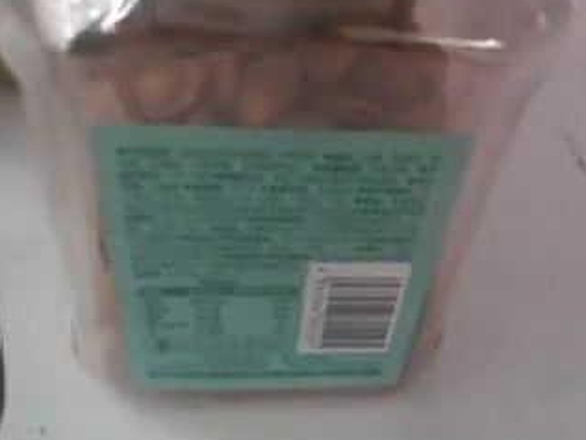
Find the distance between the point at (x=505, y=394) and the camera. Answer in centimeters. 23.9 centimeters
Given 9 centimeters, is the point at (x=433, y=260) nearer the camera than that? no
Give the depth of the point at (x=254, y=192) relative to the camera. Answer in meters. 0.156 meters
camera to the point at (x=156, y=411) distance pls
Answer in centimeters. 23.4 centimeters
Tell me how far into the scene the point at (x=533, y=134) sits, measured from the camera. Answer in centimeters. 28.9 centimeters
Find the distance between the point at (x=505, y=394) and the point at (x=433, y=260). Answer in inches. 3.1 inches
